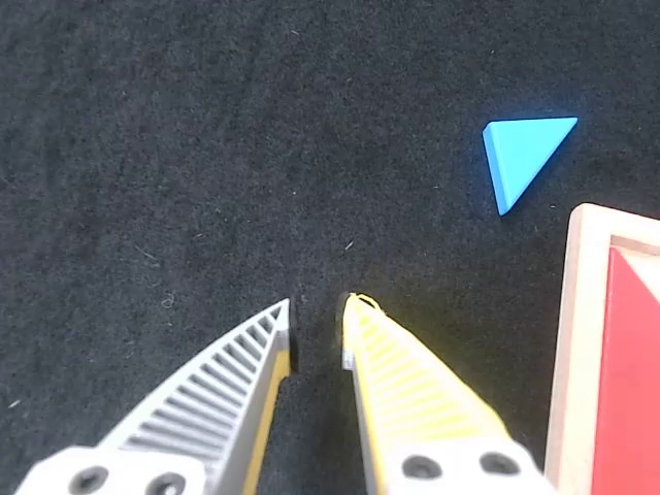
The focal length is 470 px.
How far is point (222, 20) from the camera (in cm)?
18.9
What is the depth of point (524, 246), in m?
0.164
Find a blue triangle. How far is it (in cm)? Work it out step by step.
Pixel: (524, 154)
Edges: (485, 126), (541, 168)
Apparent size = √((541 - 485)² + (168 - 126)²) = 70 px
Actual size ≈ 2.5 cm
Depth = focal length · actual size / apparent size = 470 · 2.5 / 70 = 16.8 cm
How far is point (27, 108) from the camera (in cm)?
17.4
